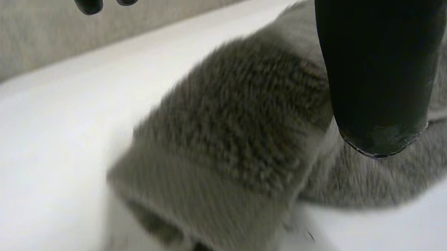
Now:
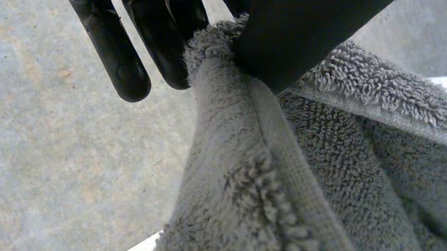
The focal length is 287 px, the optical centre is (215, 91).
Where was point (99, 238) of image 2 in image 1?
[85, 27]
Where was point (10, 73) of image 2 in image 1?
out of view
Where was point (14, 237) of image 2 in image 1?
[0, 6]
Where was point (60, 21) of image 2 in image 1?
out of view
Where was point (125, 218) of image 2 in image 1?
[111, 14]
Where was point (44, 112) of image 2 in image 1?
out of view
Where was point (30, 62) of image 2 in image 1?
out of view
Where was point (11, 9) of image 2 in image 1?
out of view
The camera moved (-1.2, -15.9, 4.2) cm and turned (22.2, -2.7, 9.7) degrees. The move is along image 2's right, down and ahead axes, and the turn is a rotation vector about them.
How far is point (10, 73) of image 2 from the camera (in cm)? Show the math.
Match in image 1: out of view, so can't triangulate
Depth by eye ≈ 57.3 cm
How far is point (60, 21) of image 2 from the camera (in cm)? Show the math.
Match in image 1: out of view, so can't triangulate
Depth by eye ≈ 60.3 cm
